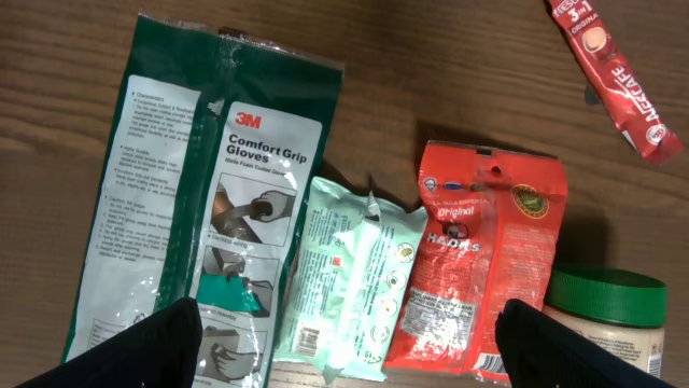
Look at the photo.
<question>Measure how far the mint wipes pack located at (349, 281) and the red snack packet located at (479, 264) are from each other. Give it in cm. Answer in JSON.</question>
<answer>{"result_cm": 8.4}</answer>
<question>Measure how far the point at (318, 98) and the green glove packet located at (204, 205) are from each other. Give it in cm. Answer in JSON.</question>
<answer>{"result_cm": 10.2}</answer>
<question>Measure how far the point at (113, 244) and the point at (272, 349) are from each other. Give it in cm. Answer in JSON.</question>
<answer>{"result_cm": 12.3}</answer>
